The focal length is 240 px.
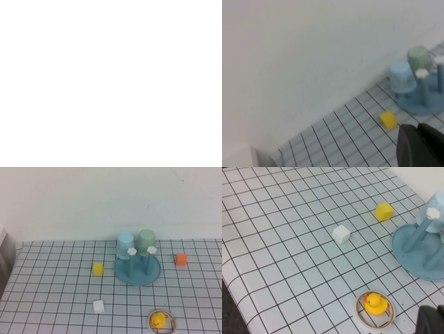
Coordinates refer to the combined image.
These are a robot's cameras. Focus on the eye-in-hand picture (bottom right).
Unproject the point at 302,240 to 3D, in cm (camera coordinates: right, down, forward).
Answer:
(-7.3, -2.4, 59.3)

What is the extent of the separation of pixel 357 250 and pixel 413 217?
8.95 inches

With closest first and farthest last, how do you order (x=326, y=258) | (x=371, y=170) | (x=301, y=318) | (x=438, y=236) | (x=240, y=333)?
(x=301, y=318), (x=326, y=258), (x=438, y=236), (x=371, y=170), (x=240, y=333)

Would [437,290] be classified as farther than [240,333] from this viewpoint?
No

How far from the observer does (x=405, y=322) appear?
0.518m

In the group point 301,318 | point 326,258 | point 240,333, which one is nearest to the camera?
point 301,318

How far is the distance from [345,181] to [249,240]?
0.348 m

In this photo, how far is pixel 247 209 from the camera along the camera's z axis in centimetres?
61.9

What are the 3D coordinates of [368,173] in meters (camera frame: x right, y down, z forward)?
(0.114, -0.248, 0.793)

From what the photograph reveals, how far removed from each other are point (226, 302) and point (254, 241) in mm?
802

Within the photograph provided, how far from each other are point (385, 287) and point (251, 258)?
0.310 metres

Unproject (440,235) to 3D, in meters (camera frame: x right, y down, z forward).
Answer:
(0.285, -0.040, 0.646)

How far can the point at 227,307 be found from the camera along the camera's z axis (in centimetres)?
121.7

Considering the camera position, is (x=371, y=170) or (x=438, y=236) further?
(x=371, y=170)

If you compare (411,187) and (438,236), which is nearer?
(438,236)

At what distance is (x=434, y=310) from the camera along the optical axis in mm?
105

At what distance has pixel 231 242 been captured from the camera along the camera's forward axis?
555mm

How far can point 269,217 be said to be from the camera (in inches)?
24.27

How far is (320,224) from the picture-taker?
2.079 ft

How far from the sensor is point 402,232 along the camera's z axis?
66.6 centimetres

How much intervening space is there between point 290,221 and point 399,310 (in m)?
0.336

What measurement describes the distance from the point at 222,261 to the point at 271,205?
195 millimetres

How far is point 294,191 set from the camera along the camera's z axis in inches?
26.88
